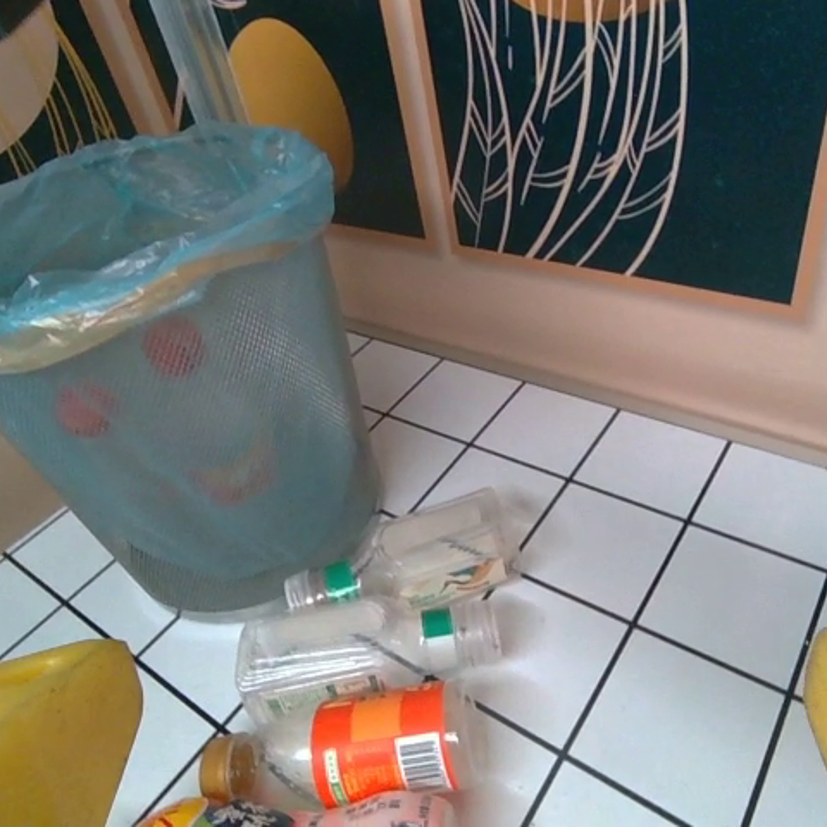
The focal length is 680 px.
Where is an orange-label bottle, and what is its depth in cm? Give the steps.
Position in the image: (378, 741)
Edge pixels: (313, 755), (444, 736)
Size in the image = sqrt((444 - 313)^2 + (755 - 736)^2) = 132 px
True size: about 7.2 cm
Depth = focal length * true size / size in the image = 680 * 7.2 / 132 = 37.1 cm
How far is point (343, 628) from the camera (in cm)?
44.3
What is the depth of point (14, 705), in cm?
7.1
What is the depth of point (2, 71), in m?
0.572
